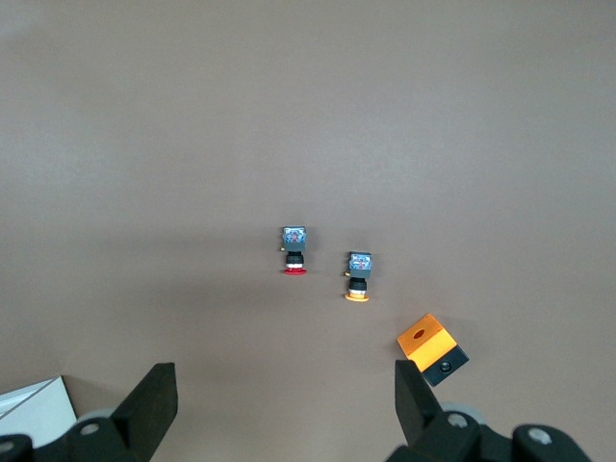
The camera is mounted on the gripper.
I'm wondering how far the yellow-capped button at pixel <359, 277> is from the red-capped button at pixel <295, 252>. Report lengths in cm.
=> Roughly 11.2 cm in a straight line.
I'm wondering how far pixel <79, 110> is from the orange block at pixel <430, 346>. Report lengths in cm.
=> Roughly 66.9 cm in a straight line.
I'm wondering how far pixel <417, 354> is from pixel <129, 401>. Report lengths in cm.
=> Roughly 50.7 cm in a straight line.
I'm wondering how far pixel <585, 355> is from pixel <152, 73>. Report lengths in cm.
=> Roughly 86.0 cm in a straight line.
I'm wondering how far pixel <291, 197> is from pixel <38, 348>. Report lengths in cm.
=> Roughly 51.7 cm in a straight line.
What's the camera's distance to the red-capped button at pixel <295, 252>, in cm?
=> About 59.7 cm from the camera.
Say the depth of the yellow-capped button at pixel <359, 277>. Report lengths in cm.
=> I'd estimate 60.2 cm.
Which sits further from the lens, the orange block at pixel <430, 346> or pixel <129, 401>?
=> The orange block at pixel <430, 346>, I'd say.
